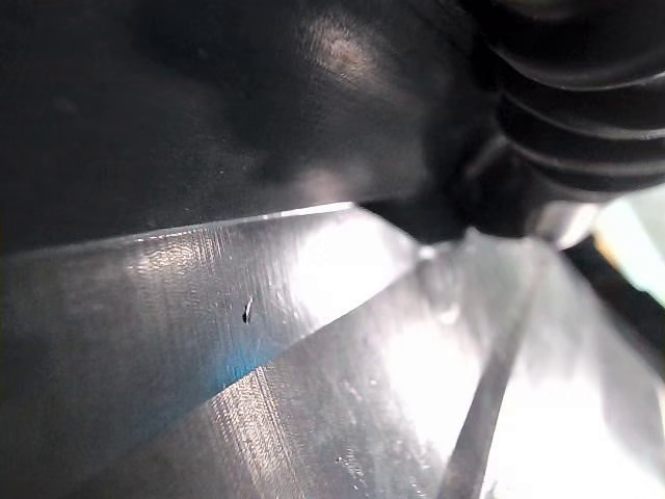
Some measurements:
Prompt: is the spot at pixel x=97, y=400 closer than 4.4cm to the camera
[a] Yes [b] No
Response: [b]

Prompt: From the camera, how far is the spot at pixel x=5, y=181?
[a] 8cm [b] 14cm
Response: [a]

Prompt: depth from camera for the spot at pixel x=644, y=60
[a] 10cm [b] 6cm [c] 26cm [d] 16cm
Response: [a]

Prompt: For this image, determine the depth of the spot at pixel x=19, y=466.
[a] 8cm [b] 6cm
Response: [a]

